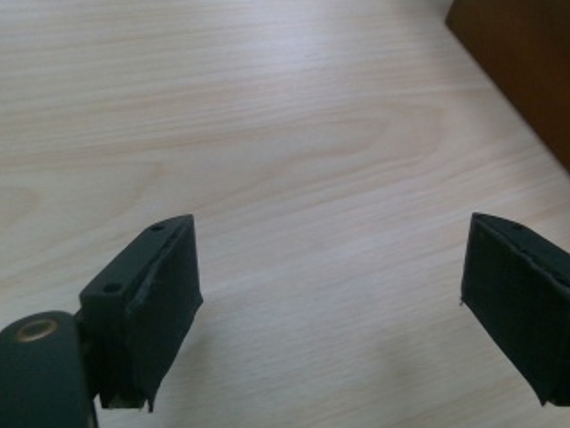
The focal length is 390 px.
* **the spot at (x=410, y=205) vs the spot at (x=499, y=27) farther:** spot at (x=499, y=27)
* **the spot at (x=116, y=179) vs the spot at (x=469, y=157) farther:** spot at (x=469, y=157)
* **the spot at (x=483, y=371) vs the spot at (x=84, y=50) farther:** spot at (x=84, y=50)
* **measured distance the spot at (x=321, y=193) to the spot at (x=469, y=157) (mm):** 69
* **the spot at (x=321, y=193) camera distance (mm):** 146
